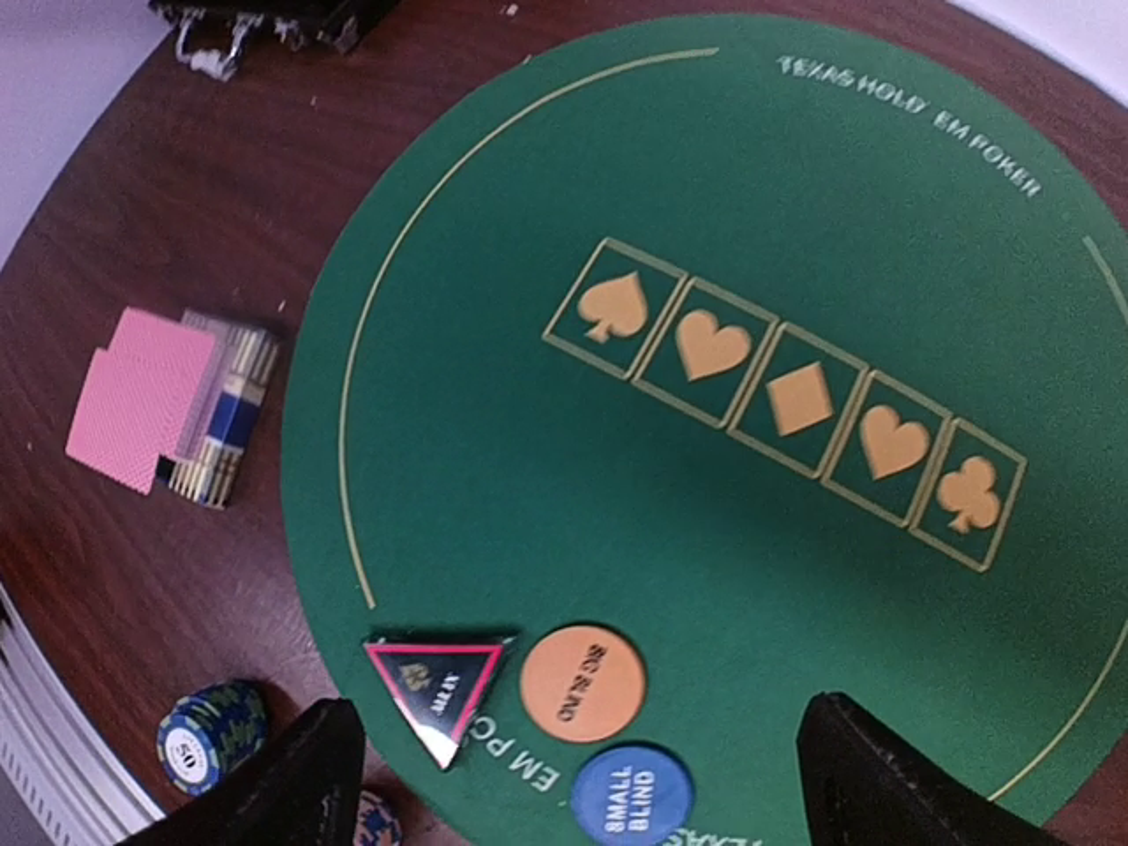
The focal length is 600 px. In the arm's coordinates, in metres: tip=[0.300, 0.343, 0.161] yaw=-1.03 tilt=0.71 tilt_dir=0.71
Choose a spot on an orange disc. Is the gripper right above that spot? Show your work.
Orange disc: at (582, 677)
Going straight down, the gripper lands at: (634, 654)
Error right in the picture ≈ -0.021 m
Error up in the picture ≈ -0.010 m
Picture right, in the arm's axes = (cos(yaw), sin(yaw)) = (cos(-1.03), sin(-1.03)) = (0.515, -0.857)
Picture up, in the arm's axes = (-sin(yaw), cos(yaw)) = (0.857, 0.515)
Move = error right × picture right + error up × picture up = -0.021 × (0.515, -0.857) + (-0.010) × (0.857, 0.515) = (-0.019, 0.013) m
Target = tip + move = (0.300, 0.343) + (-0.019, 0.013) = (0.281, 0.356) m
Distance to move = √((-0.019)² + 0.013²) = 0.023 m
Lined up (within 0.02 m)? 0.023 ≥ 0.02, so no
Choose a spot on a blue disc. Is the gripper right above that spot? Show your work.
Blue disc: at (631, 794)
Going straight down, the gripper lands at: (634, 654)
Error right in the picture ≈ -0.002 m
Error up in the picture ≈ -0.061 m
Picture right, in the arm's axes = (cos(yaw), sin(yaw)) = (cos(-1.03), sin(-1.03)) = (0.515, -0.857)
Picture up, in the arm's axes = (-sin(yaw), cos(yaw)) = (0.857, 0.515)
Move = error right × picture right + error up × picture up = -0.002 × (0.515, -0.857) + (-0.061) × (0.857, 0.515) = (-0.053, -0.030) m
Target = tip + move = (0.300, 0.343) + (-0.053, -0.030) = (0.247, 0.313) m
Distance to move = √((-0.053)² + (-0.030)²) = 0.061 m
Lined up (within 0.02 m)? 0.061 ≥ 0.02, so no
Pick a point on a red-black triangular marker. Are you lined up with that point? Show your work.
Red-black triangular marker: at (436, 682)
Going straight down, the gripper lands at: (634, 654)
Error right in the picture ≈ -0.080 m
Error up in the picture ≈ -0.014 m
Picture right, in the arm's axes = (cos(yaw), sin(yaw)) = (cos(-1.03), sin(-1.03)) = (0.515, -0.857)
Picture up, in the arm's axes = (-sin(yaw), cos(yaw)) = (0.857, 0.515)
Move = error right × picture right + error up × picture up = -0.080 × (0.515, -0.857) + (-0.014) × (0.857, 0.515) = (-0.053, 0.061) m
Target = tip + move = (0.300, 0.343) + (-0.053, 0.061) = (0.247, 0.404) m
Distance to move = √((-0.053)² + 0.061²) = 0.081 m
Lined up (within 0.02 m)? 0.081 ≥ 0.02, so no
